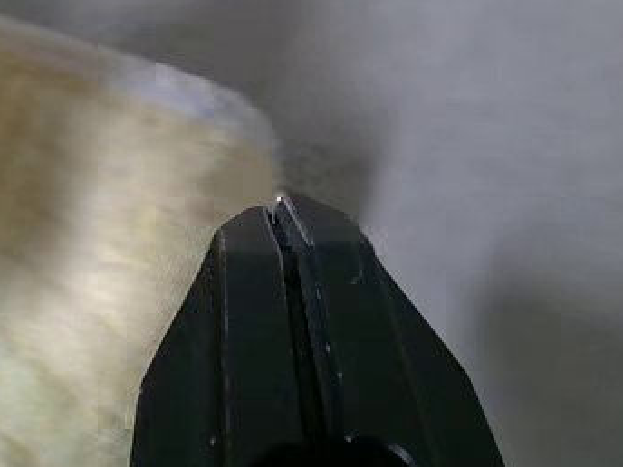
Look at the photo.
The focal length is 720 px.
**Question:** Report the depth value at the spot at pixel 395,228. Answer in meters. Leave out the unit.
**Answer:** 0.135

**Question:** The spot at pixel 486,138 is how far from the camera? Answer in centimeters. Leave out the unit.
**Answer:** 14.0

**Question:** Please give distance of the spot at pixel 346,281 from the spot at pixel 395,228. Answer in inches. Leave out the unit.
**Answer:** 2.5

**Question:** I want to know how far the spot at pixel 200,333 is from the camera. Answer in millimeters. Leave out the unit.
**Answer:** 70

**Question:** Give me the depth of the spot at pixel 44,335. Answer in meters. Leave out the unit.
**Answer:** 0.106

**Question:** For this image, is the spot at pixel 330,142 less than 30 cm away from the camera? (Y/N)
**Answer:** Y

